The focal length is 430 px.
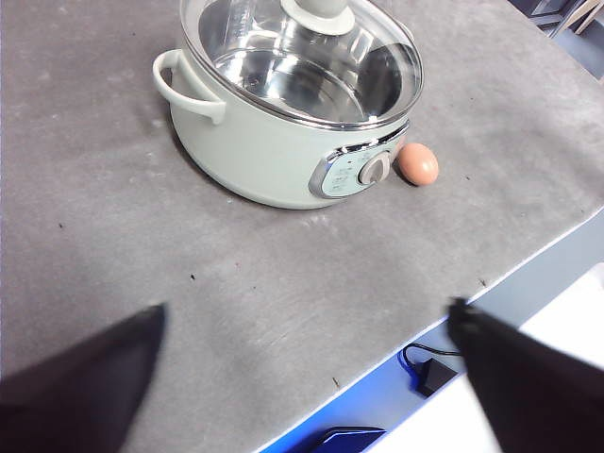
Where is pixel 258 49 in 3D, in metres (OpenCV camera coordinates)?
(-0.057, -0.199, 0.483)

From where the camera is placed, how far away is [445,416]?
39.6 cm

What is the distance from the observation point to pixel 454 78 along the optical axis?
2.314 feet

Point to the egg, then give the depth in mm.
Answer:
(418, 162), 522 mm

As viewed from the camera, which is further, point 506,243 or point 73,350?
point 506,243

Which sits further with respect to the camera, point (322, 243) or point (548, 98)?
point (548, 98)

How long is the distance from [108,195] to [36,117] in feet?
0.404

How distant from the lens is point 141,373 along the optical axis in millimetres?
114

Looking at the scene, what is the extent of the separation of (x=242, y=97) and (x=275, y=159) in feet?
0.201

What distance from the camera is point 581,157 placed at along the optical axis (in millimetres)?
688

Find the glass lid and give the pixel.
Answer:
(297, 56)

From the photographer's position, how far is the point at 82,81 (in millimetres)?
489

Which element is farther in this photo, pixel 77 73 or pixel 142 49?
pixel 142 49

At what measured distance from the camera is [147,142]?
467 millimetres

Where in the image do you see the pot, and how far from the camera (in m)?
[264, 141], 0.368 m

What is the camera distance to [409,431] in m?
0.384

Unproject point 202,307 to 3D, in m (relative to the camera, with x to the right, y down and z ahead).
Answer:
(-0.094, 0.071, 0.380)

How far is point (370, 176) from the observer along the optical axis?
41.6 cm

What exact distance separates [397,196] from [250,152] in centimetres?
21.6

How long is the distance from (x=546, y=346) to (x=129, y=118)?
481 mm
